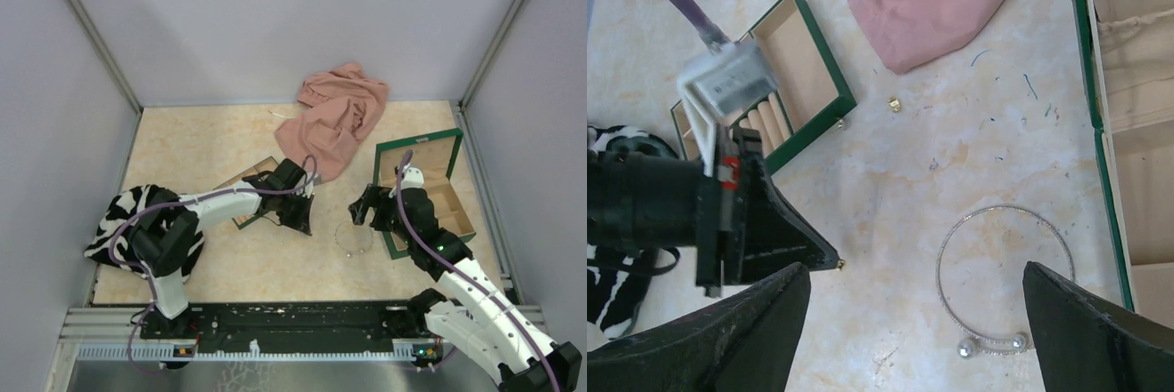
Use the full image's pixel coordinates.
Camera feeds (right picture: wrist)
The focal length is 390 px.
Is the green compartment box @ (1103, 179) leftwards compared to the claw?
No
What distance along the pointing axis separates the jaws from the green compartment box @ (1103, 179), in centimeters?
8.2
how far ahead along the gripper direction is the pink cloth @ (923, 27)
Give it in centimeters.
26.8
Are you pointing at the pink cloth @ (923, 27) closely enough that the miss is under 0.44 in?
No
